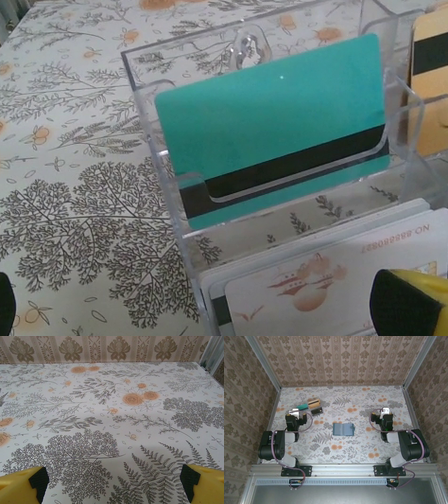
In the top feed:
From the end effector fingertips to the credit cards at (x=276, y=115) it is 7 centimeters.
